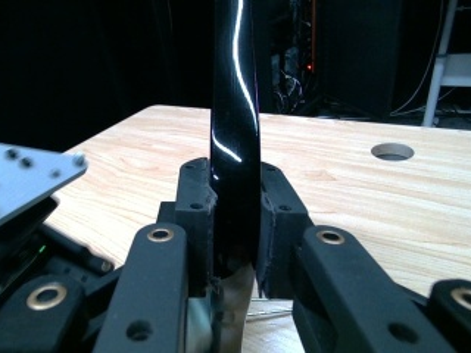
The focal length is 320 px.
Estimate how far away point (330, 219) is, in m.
0.336
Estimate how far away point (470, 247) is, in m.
0.275
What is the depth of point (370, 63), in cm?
160.6
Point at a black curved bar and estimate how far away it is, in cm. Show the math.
Pixel: (234, 128)
Edge pixels: (211, 138), (258, 138)
Size in the image = 258 - 211 = 47 px
Physical size ≈ 1.3 cm
Distance from the camera = focal length · physical size / size in the image = 320 · 1.3 / 47 = 8.9 cm
